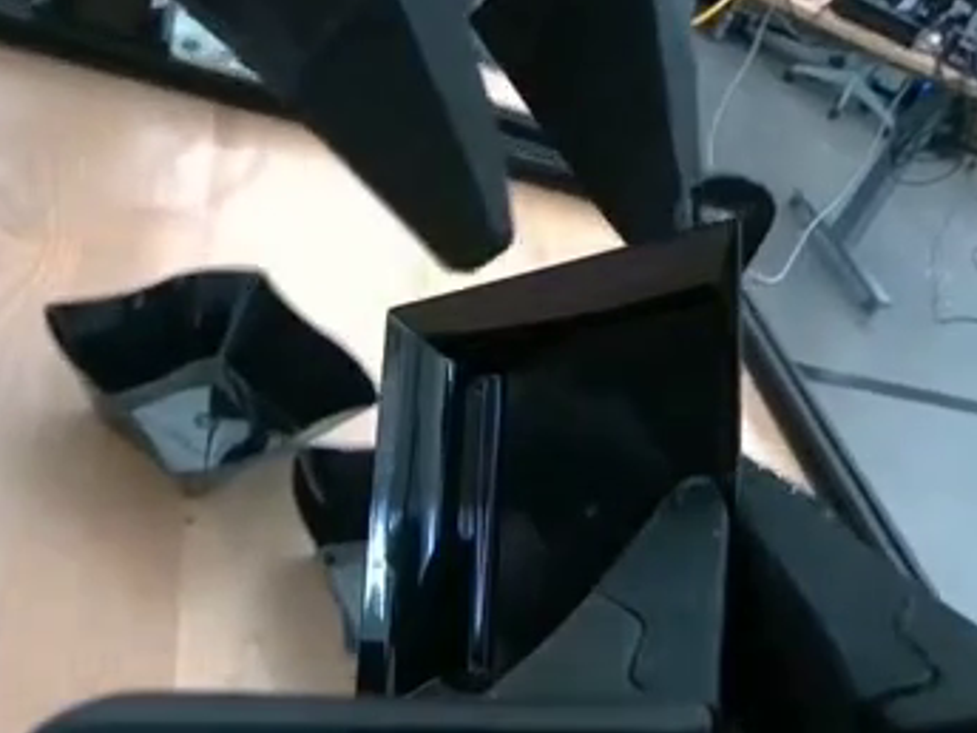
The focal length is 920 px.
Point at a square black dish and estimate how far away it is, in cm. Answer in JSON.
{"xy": [214, 376], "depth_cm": 34.6}
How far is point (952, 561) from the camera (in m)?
2.02
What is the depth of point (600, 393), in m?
0.13
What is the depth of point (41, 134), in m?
0.42
